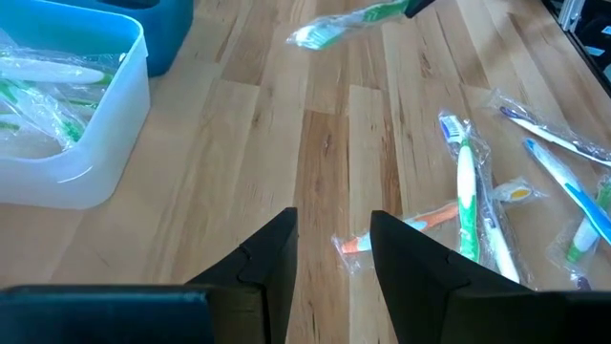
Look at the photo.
### How long would a straight line from pixel (462, 115) to the held toothbrush at (348, 22) be?
A: 29.3 centimeters B: 20.1 centimeters C: 9.5 centimeters D: 13.8 centimeters
B

### How much more remote from the camera is the held toothbrush at (348, 22) than pixel (404, 313)?
A: 6.1 centimeters B: 12.3 centimeters
B

### Which of the two, pixel (462, 115) or pixel (426, 231), is further from the camera?
A: pixel (426, 231) B: pixel (462, 115)
B

### How far do you reckon pixel (195, 41) is from pixel (426, 231)?
A: 50.0 centimeters B: 17.1 centimeters C: 29.2 centimeters
C

### Is pixel (195, 41) set back farther from the camera than pixel (173, 195)?
A: No B: Yes
B

